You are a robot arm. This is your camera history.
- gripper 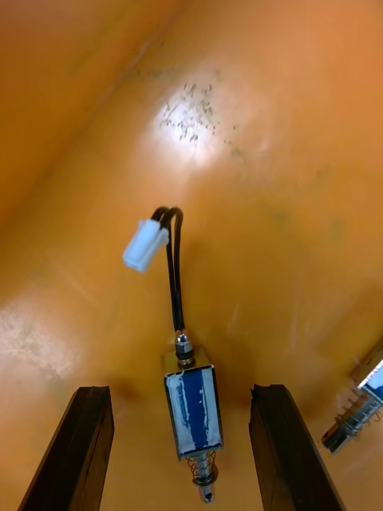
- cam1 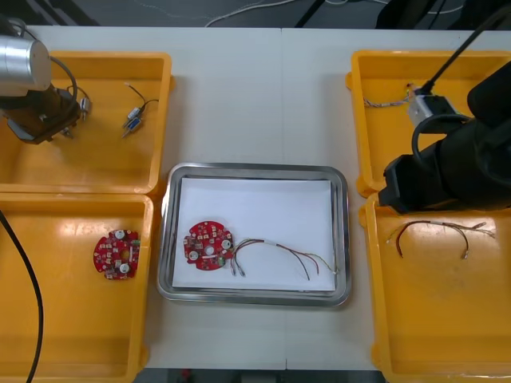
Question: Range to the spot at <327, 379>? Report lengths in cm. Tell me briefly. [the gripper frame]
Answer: 10.7 cm, roughly.

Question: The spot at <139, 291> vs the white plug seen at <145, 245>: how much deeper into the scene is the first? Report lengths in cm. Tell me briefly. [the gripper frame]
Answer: Around 5.4 cm, I think.

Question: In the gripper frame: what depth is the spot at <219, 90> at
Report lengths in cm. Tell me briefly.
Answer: Approximately 9.8 cm.

